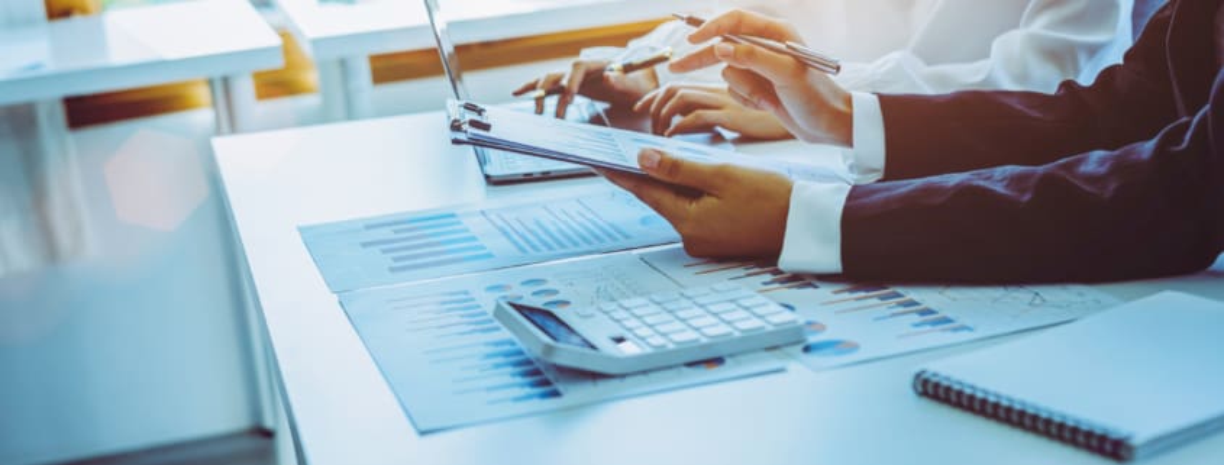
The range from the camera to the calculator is 1.13 m.
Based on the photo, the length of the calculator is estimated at 0.16 m.
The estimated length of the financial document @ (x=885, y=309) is 0.27 m.
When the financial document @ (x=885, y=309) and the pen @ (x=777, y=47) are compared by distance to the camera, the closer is the financial document.
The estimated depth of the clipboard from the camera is 1.35 m.
